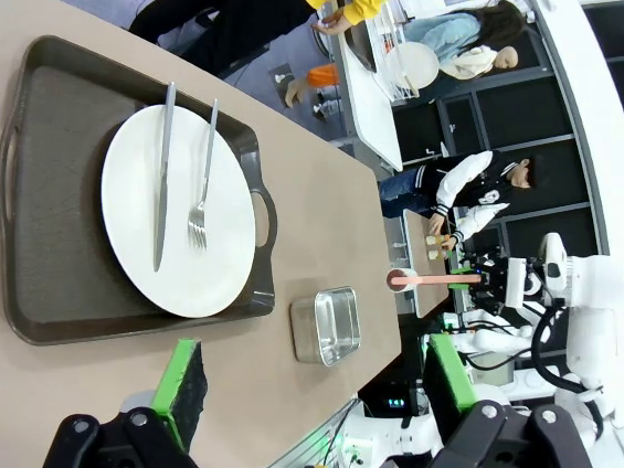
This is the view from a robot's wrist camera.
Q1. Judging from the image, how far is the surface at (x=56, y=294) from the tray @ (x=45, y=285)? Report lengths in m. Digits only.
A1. 0.014

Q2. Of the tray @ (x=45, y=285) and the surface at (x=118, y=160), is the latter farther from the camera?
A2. Yes

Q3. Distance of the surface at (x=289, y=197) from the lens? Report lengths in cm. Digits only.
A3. 73.2

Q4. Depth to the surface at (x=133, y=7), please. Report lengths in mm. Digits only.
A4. 1379

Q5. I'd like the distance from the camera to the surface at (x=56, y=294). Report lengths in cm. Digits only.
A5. 30.7

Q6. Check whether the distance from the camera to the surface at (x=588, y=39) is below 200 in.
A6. Yes

